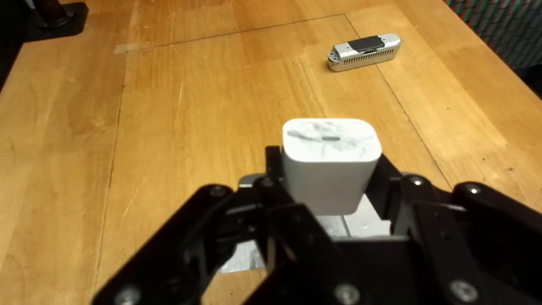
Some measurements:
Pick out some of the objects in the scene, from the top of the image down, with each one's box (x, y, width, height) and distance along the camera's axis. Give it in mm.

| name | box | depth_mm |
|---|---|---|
| black metal bracket | [24, 2, 64, 40] | 459 |
| silver metal device | [328, 33, 73, 39] | 360 |

